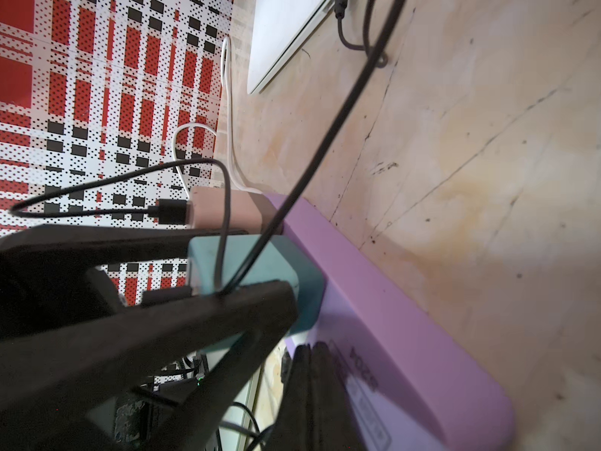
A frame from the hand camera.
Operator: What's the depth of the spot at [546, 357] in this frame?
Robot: 5.7 centimetres.
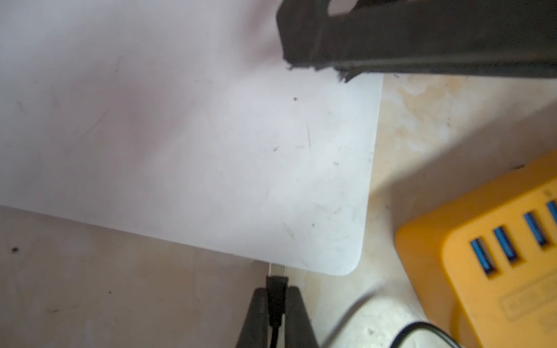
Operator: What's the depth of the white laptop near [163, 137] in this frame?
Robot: 9.5 centimetres.
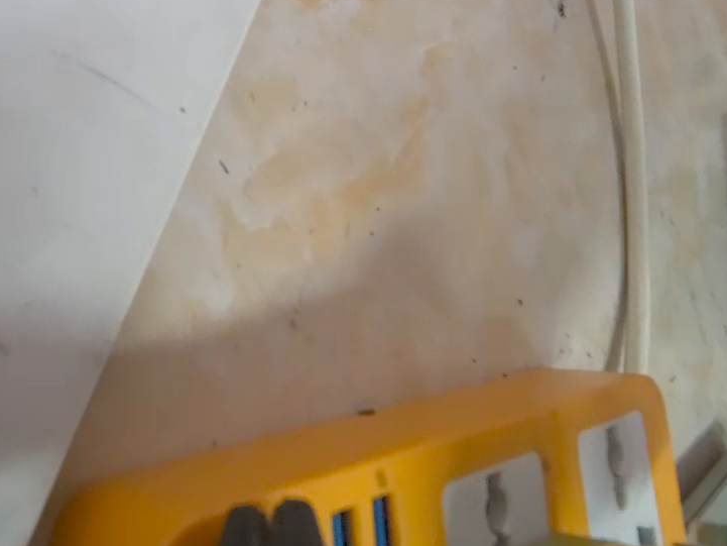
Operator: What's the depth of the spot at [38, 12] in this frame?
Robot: 9.4 centimetres.
